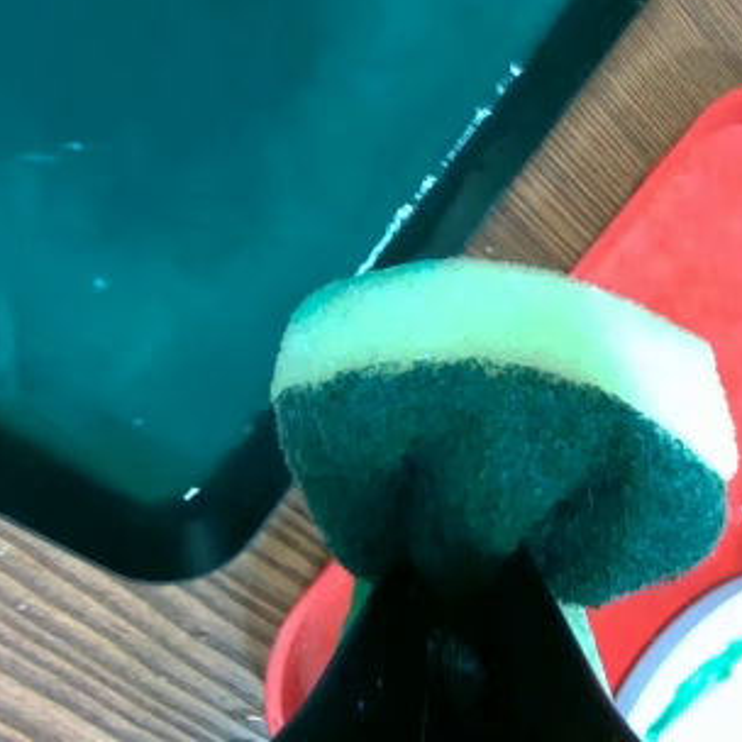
Input: Taking min over x of the image's centre point and the dark green black-rimmed tray seen at <216, 96>, which would be picked, the object or the centre?
Output: The object.
Input: If the green sponge were nudged away from the picture's centre line, which way would it travel, right or left?
Output: Right.
Input: Which side border of the image, right or left, has less space between it and the green sponge?
Output: Right.
Input: If this image were projected onto a see-through screen, is the dark green black-rimmed tray seen at <216, 96> on the right or left for viewers behind the screen?
Output: Right.
